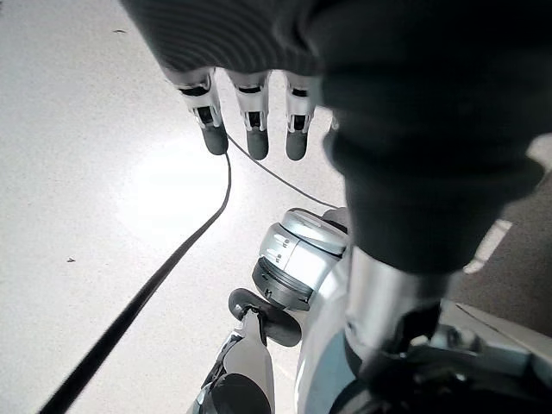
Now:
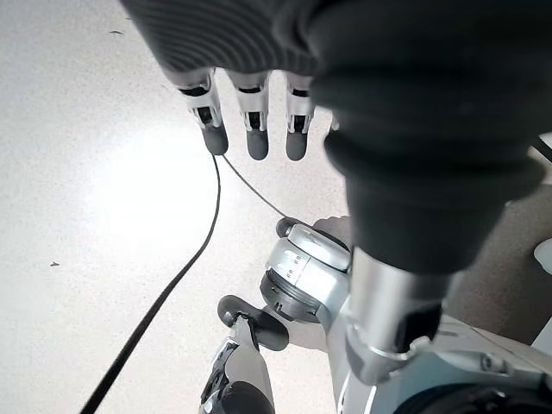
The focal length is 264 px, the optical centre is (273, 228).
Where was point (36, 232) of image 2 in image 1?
[53, 230]
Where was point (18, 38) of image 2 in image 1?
[29, 43]
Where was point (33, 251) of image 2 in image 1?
[51, 249]
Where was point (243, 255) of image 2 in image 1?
[251, 248]
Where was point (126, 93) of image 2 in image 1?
[131, 90]
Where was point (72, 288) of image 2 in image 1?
[87, 284]
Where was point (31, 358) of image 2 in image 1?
[52, 352]
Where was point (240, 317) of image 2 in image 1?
[249, 311]
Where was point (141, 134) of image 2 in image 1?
[147, 129]
